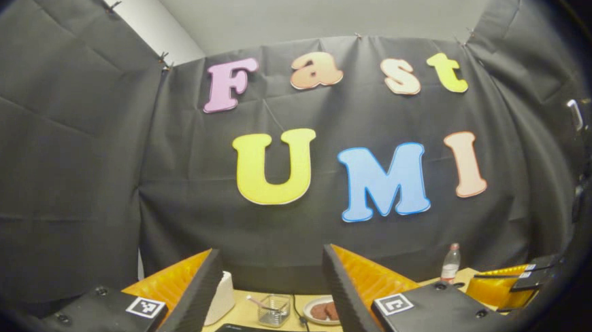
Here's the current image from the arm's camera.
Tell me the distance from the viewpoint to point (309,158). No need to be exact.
Around 90 cm.

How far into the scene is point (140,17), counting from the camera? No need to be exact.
Around 124 cm.

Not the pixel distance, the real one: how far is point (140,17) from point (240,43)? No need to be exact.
Around 136 cm.

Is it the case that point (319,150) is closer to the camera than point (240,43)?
Yes.

